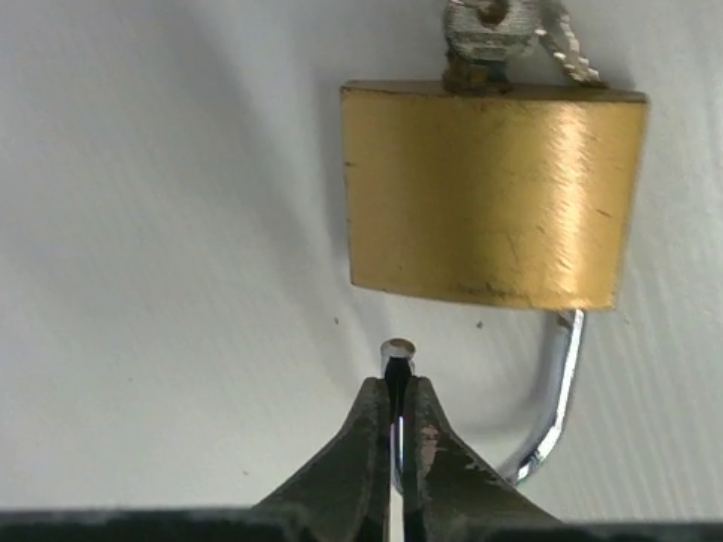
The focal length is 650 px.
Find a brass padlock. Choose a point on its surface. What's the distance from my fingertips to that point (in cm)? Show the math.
Where the fingertips would meet: pixel (399, 389), depth ~ 14.9 cm
Brass padlock: pixel (488, 174), depth ~ 13.4 cm
Forward = object depth - fingertip depth = 13.4 - 14.9 = -1.5 cm
Right of the fingertips ~ 1.9 cm
Down from the fingertips ~ -4.6 cm
Total distance = sqrt(forward**2 + right**2 + down**2) = sqrt((-1.5)**2 + 1.9**2 + (-4.6)**2) = 5.2 cm
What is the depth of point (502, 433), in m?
0.20
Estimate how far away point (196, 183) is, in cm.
17.9
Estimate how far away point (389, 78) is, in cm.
15.3
